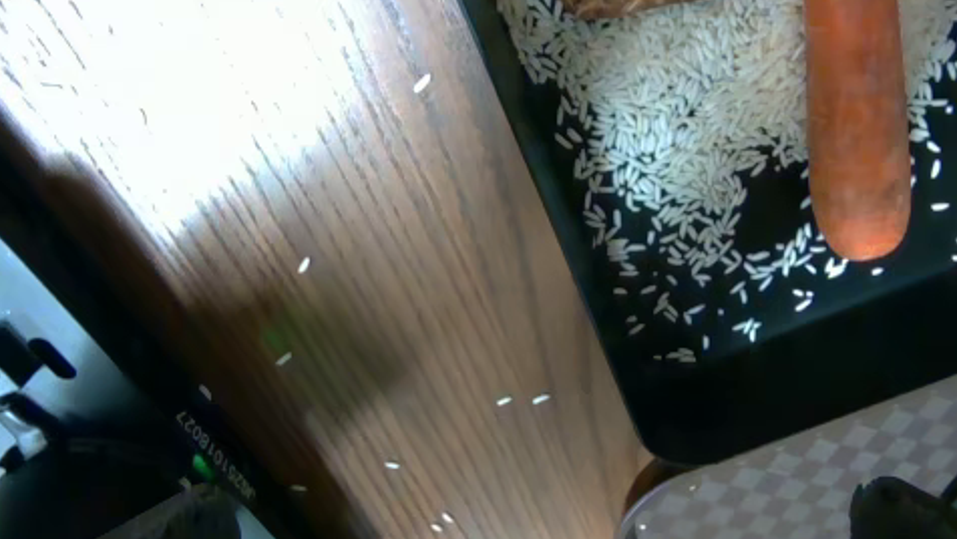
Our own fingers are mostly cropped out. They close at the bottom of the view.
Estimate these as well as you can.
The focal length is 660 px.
**Question:** How far away from the fingertips is the carrot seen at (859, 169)?
**Answer:** 148 mm

